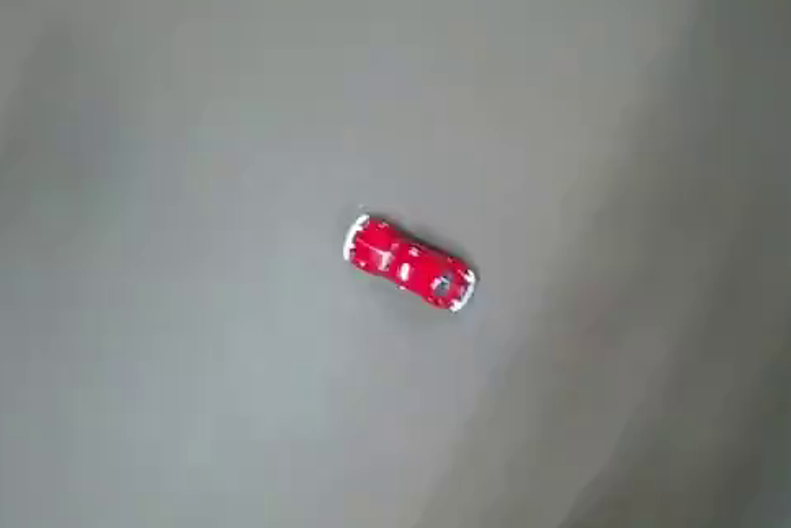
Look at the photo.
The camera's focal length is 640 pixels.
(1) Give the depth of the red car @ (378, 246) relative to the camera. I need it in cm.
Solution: 54.9
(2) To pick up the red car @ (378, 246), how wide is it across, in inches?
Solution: 1.6
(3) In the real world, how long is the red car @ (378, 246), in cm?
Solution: 12.2
